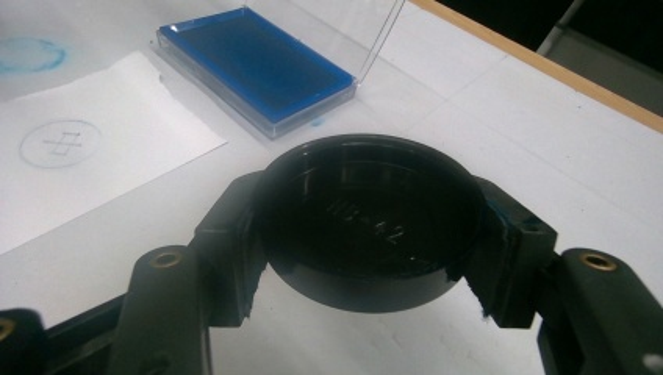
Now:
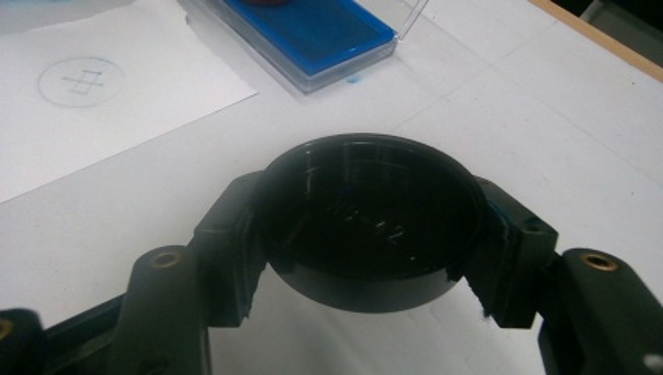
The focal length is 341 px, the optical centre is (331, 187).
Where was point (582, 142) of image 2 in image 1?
[534, 165]
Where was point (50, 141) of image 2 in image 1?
[30, 201]
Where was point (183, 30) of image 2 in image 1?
[157, 88]
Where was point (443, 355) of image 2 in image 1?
out of view
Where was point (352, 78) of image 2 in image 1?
[316, 122]
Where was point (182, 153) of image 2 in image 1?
[155, 204]
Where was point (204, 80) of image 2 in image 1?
[176, 134]
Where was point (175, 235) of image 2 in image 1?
hidden
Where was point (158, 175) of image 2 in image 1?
[133, 226]
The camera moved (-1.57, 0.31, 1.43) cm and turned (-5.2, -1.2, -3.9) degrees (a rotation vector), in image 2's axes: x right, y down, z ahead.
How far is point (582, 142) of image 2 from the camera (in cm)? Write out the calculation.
Same point in image 1: (534, 165)
Lens distortion: small
With the camera's turn undone = (534, 165) rotated by (5.2, 1.2, 3.9) degrees = (548, 148)
Parallax in x = 548 - 582 = -34 px
Pixels from centre = 548 - 331 = 217 px
Depth = (focal length * move right - pixels from centre * move ahead) / parallax = (341 * (-1.57) - 217 * 1.43) / (-34) = (-535.37 - 310.31) / (-34) = -845.68 / (-34) = 24.9 cm
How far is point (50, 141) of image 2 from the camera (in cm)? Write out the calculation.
Same point in image 1: (30, 201)
Lens distortion: small
With the camera's turn undone = (30, 201) rotated by (5.2, 1.2, 3.9) degrees = (42, 150)
Parallax in y = 150 - 141 = 9 px, too small to triangulate
Depth by eye: about 15.6 cm
